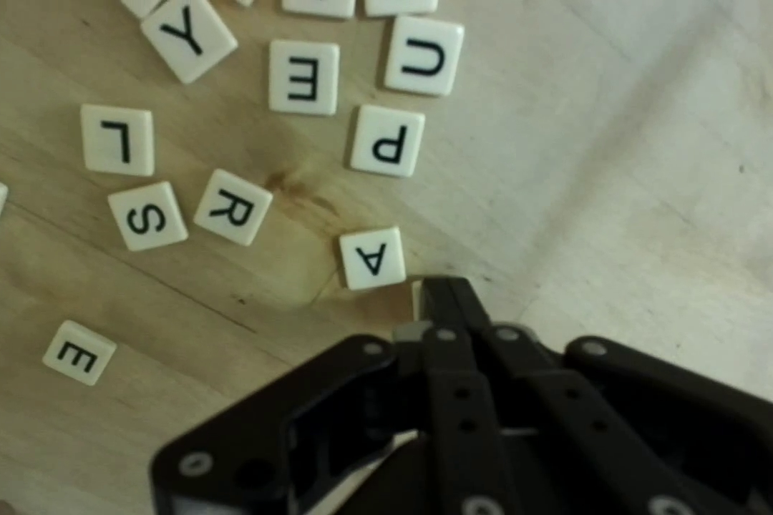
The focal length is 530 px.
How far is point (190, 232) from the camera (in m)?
0.164
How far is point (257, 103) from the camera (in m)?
0.149
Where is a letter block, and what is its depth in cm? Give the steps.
Pixel: (78, 355)
Opposite edges: (52, 339), (105, 367)
Size in the image = sqrt((105 - 52)**2 + (367 - 339)**2) = 60 px
True size ~ 1.9 cm
Depth = focal length * true size / size in the image = 530 * 1.9 / 60 = 16.8 cm
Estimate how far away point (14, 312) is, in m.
0.173
